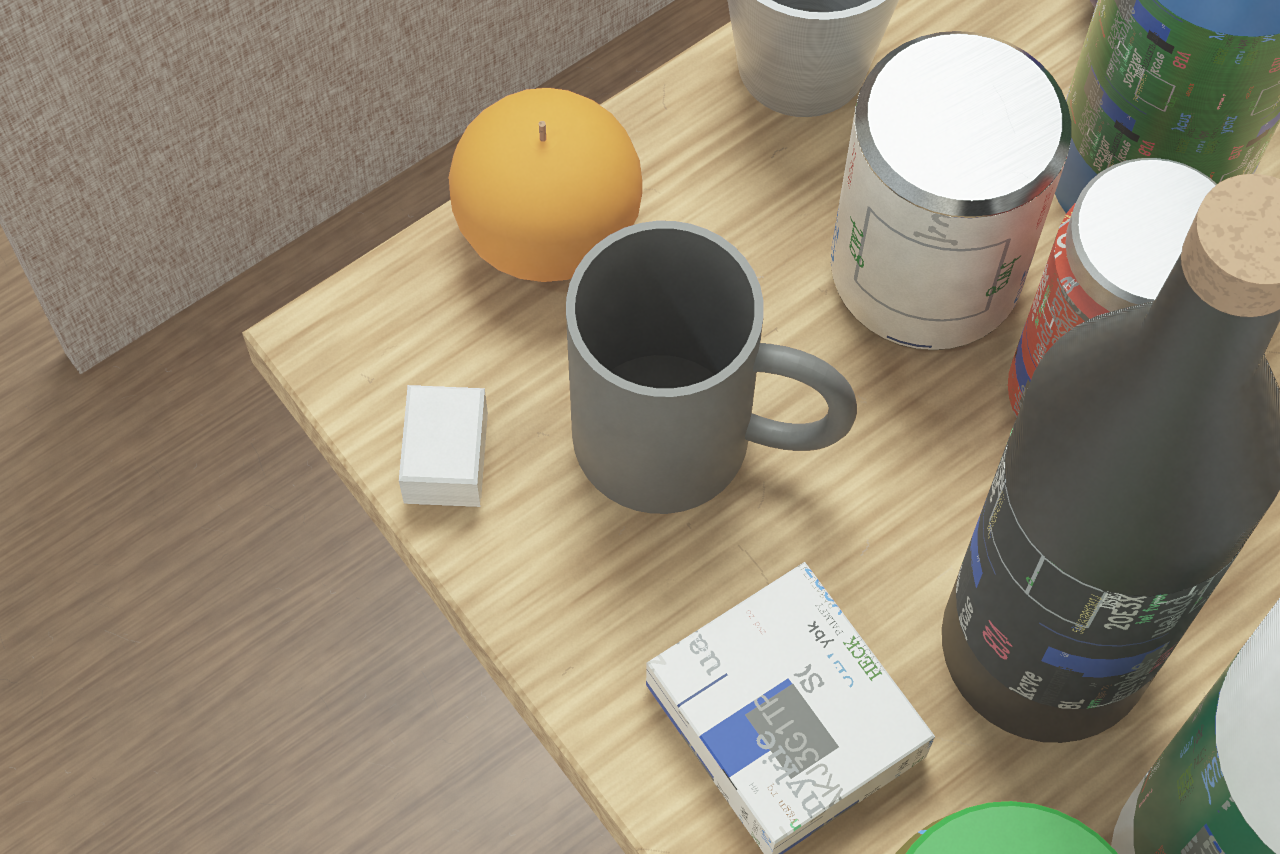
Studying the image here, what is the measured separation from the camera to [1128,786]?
0.803 metres

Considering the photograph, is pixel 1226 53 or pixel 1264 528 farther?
pixel 1264 528

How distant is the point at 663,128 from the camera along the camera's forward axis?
91.0 cm

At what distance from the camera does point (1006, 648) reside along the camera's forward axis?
75.0 cm

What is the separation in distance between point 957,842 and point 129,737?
2.858ft

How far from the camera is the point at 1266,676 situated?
0.599 meters

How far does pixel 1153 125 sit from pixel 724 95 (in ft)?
0.601

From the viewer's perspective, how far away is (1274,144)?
909 mm

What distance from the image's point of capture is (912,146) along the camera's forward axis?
0.780 metres

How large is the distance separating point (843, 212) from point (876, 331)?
55mm

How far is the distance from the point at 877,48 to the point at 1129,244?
0.594ft

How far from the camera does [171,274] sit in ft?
5.005

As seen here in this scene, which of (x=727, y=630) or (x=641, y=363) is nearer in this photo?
(x=727, y=630)

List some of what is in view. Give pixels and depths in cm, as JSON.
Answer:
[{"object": "box", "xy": [788, 710], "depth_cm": 78.5}, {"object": "mug", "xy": [676, 337], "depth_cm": 85.0}]

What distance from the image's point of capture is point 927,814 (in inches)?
31.42

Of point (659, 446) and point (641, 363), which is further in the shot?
point (641, 363)

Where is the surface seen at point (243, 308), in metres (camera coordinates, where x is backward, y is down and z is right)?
(-1.571, -0.081, -0.270)

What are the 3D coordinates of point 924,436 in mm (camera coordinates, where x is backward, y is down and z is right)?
(-857, 4, 106)
